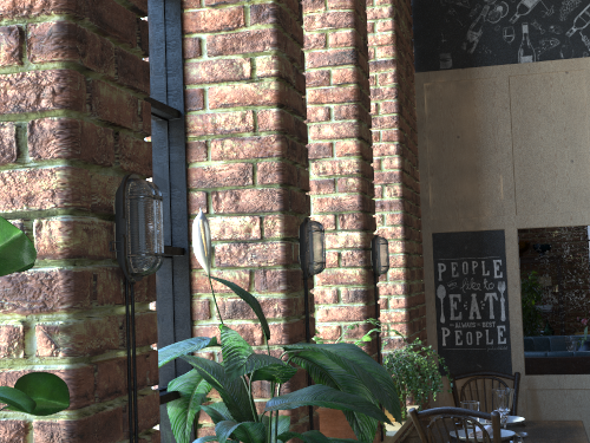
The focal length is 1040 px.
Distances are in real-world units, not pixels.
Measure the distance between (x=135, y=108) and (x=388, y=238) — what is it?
3416 mm

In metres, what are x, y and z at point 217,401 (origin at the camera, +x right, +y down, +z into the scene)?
(-0.19, 0.44, 2.56)

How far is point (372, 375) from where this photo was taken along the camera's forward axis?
2.06 metres

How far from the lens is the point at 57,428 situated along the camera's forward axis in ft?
4.36

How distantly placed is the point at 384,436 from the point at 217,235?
5.38 feet

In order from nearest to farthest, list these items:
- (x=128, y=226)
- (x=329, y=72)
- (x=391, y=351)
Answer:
(x=128, y=226) → (x=329, y=72) → (x=391, y=351)

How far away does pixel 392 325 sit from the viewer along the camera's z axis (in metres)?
4.89

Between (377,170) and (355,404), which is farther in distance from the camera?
(377,170)

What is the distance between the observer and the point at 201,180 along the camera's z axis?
2579 millimetres

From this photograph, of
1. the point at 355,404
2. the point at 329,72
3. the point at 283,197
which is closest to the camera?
the point at 355,404

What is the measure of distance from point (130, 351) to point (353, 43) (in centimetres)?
246

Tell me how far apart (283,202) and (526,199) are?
328 centimetres

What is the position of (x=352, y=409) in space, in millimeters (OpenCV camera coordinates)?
(113, 370, 2066)

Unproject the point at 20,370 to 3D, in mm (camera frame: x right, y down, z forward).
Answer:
(-359, 195, 1346)

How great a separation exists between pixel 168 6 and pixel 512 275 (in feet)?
11.1

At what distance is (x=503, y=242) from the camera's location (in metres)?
5.58

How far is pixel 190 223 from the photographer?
2.58 m

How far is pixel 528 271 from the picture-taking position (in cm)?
555

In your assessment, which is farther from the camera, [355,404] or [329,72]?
[329,72]

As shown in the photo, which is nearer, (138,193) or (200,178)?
(138,193)

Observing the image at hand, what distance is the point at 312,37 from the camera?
379 cm

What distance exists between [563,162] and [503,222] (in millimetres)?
440

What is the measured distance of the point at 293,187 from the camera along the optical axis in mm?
2665
